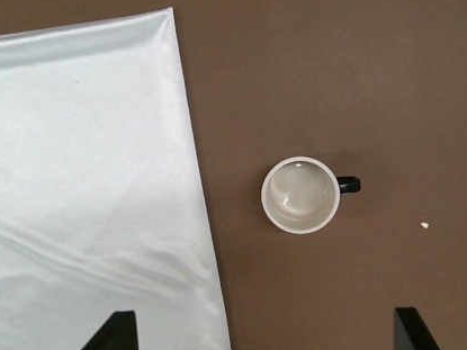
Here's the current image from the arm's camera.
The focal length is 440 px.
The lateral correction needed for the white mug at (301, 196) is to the right.
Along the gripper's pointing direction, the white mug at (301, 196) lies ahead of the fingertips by 44.6 cm.
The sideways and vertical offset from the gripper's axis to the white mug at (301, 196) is 2.3 cm right and 4.7 cm down.
